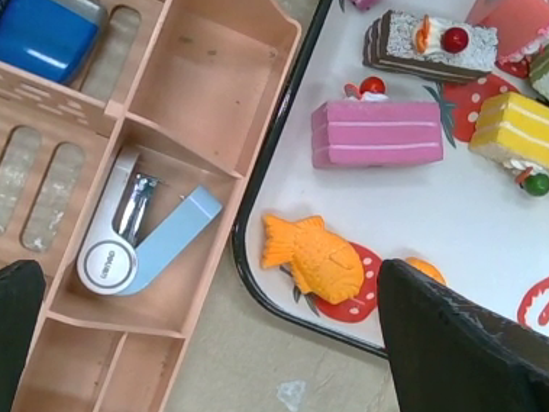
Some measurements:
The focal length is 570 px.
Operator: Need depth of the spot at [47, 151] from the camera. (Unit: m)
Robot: ~0.285 m.
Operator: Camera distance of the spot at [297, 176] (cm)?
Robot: ~31.7 cm.
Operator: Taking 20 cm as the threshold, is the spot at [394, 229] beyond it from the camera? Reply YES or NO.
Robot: YES.
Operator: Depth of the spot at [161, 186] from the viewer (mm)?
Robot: ~272 mm.
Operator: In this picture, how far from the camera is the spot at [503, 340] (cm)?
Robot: ~9.4 cm.
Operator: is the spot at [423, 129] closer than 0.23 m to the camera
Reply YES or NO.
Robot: NO.
